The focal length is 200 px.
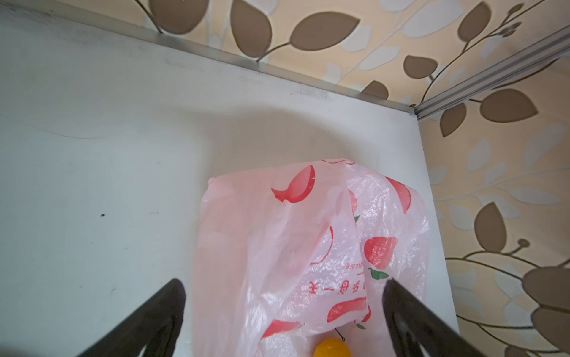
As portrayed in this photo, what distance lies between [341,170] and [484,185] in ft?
1.65

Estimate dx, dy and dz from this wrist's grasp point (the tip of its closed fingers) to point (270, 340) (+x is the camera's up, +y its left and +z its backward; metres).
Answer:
(-0.164, 0.020, -0.189)

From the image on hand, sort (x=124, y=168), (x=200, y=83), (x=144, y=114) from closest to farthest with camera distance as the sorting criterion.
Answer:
(x=124, y=168) < (x=144, y=114) < (x=200, y=83)

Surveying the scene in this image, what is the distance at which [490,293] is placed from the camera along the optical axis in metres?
0.48

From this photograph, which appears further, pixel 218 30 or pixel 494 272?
pixel 494 272

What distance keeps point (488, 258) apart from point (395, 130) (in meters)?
0.36

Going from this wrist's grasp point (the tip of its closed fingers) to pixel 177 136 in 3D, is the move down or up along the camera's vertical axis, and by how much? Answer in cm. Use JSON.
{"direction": "up", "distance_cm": 10.6}

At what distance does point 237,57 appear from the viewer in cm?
36.7

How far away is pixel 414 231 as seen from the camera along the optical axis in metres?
0.29

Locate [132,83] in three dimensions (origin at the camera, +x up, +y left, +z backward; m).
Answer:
(0.122, 0.208, -0.271)

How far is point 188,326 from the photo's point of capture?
245 millimetres

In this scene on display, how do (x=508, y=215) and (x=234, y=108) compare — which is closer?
(x=234, y=108)

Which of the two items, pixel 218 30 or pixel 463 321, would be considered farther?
pixel 463 321

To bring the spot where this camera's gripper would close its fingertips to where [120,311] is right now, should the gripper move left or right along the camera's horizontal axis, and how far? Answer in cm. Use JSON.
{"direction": "left", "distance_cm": 18.3}

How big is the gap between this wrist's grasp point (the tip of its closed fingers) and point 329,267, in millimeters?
132

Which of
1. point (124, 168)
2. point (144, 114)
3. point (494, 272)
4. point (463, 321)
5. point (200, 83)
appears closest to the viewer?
point (124, 168)

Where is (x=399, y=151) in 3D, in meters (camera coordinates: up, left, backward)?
(0.064, -0.291, -0.503)

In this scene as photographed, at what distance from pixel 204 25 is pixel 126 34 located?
0.360 feet

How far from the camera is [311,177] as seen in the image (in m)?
0.21

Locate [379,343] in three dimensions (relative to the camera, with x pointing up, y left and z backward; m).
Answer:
(-0.238, -0.147, -0.307)

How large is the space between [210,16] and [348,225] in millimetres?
342

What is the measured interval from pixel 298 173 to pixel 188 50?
281 millimetres

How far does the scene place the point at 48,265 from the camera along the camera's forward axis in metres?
0.20

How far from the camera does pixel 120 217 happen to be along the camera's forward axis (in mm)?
237

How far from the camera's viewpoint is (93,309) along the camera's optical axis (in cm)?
21.2

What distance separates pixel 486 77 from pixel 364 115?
0.30 meters

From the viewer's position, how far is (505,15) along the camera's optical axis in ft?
1.11
